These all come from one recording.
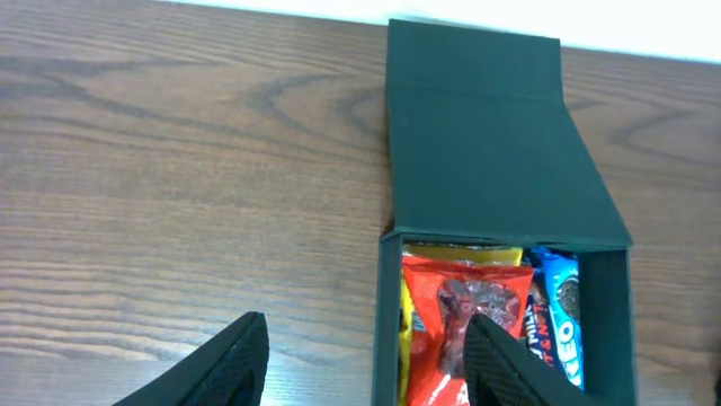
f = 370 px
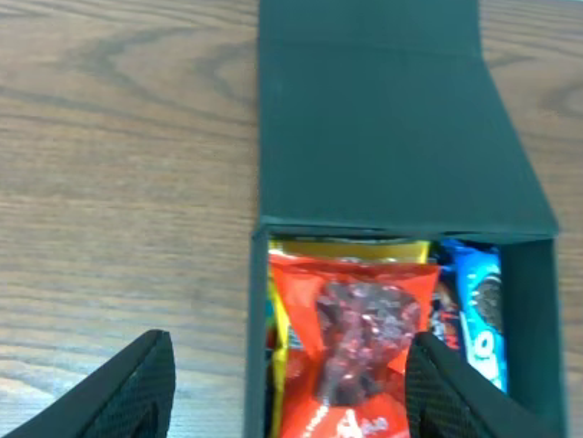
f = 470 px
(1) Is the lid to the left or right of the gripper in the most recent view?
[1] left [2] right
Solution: [2]
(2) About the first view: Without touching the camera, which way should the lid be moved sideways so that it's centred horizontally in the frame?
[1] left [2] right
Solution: [1]
